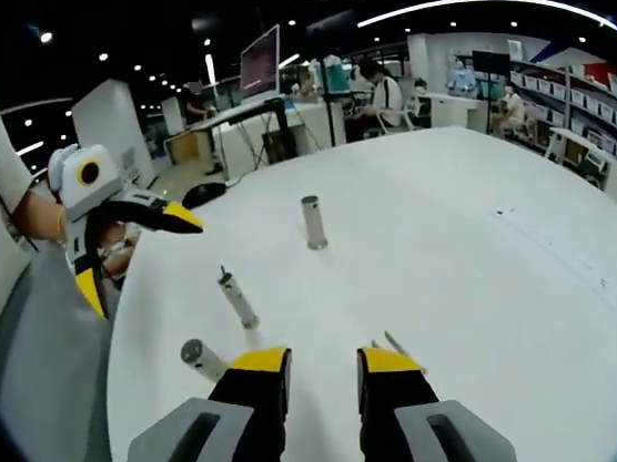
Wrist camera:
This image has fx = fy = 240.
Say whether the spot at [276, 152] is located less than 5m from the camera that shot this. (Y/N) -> Y
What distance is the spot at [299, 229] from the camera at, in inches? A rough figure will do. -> Depth: 13in.
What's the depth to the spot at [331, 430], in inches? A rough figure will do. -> The camera is 5in from the spot at [331, 430].
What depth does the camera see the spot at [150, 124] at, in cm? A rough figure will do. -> That's 391cm.
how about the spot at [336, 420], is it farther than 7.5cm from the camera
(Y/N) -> Y
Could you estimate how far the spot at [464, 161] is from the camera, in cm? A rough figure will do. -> About 46cm from the camera.
